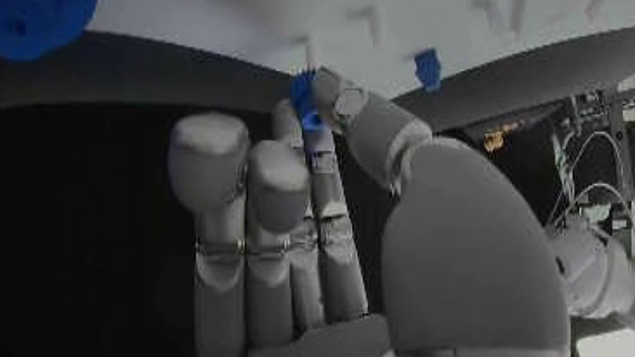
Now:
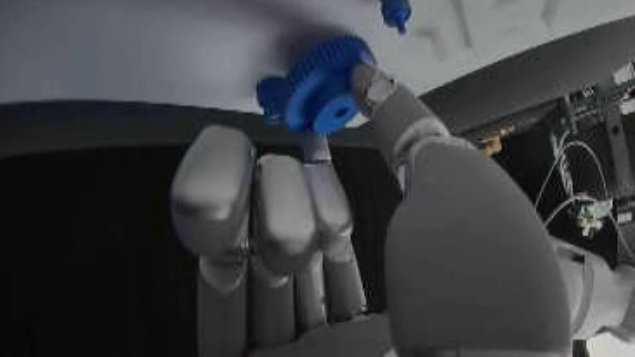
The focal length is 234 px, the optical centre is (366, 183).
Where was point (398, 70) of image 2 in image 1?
[443, 42]
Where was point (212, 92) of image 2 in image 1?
[244, 36]
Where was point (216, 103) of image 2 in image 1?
[244, 52]
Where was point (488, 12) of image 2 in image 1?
out of view
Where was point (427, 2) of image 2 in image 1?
out of view
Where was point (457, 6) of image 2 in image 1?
out of view
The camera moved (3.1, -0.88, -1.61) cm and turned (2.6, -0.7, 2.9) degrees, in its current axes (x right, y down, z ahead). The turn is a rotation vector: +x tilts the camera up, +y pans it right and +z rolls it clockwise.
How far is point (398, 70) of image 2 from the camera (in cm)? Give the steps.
Match in image 1: (443, 42)
Lens distortion: too large to triangulate
Depth by eye ≈ 18.1 cm
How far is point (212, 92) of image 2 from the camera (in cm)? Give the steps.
Match in image 1: (244, 36)
Lens distortion: too large to triangulate
Depth by eye ≈ 12.8 cm
